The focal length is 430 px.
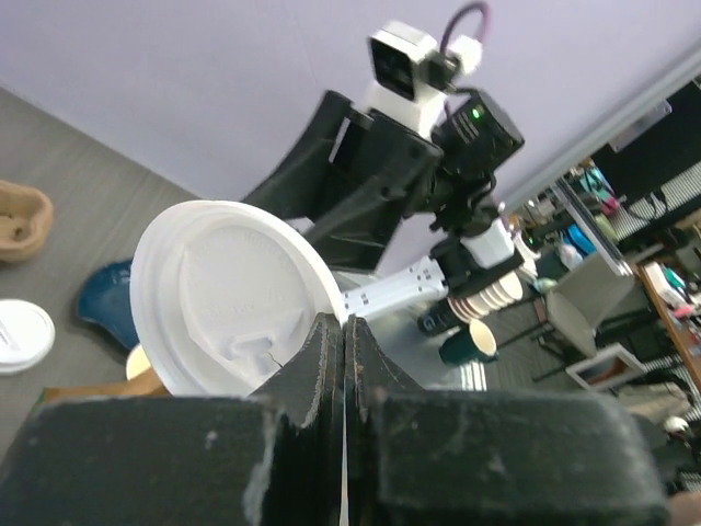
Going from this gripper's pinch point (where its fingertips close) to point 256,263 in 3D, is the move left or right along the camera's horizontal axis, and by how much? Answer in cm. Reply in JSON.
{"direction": "left", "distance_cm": 3.2}

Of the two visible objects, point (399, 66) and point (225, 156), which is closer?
point (399, 66)

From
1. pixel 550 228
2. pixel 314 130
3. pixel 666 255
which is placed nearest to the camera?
pixel 314 130

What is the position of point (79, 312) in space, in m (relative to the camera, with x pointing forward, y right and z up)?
(0.568, -0.363, -0.063)

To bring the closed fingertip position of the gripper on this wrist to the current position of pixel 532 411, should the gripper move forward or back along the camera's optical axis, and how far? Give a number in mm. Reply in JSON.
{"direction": "back", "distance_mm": 116}

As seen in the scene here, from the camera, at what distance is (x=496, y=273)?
0.620 metres

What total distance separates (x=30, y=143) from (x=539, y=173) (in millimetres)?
882

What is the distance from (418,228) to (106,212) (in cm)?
58.3

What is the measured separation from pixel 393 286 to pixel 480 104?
0.341 m

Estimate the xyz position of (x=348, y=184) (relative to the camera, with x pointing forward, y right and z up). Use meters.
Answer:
(0.330, -0.002, 0.062)

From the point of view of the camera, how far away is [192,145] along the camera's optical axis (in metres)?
0.805

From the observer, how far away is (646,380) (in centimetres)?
300.1

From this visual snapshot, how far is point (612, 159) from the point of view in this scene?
851mm

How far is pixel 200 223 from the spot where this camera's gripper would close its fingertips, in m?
0.063

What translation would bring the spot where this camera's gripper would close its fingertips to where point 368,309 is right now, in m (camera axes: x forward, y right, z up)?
(0.485, 0.029, -0.047)

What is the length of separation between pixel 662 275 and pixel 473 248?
8.501 ft

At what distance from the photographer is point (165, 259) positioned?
16.8 centimetres

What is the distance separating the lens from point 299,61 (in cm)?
68.6

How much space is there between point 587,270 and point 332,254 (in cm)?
262.4

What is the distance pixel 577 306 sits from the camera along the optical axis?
2.623 metres

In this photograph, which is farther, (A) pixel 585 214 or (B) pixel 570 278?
(B) pixel 570 278

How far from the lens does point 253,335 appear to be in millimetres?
169

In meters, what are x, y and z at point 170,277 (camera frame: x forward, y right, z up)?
(0.172, -0.073, -0.005)

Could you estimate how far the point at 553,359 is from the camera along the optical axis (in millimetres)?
3023

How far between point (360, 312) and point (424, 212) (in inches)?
10.86

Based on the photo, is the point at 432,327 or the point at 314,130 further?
the point at 432,327

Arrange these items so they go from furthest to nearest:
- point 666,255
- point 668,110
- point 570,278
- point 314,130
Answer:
point 666,255
point 570,278
point 668,110
point 314,130
